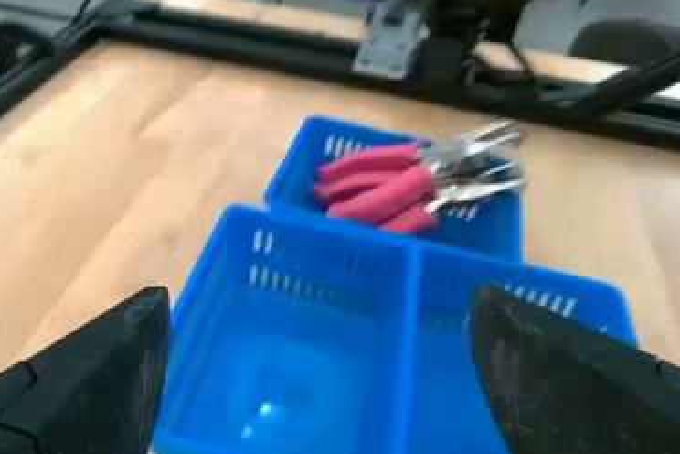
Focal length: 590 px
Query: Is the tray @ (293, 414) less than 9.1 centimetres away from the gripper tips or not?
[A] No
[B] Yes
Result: [A]
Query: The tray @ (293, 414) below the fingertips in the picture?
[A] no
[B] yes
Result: [B]
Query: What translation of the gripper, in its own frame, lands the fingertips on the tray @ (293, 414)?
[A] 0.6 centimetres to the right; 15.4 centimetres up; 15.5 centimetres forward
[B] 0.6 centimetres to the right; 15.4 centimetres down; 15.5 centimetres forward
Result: [B]
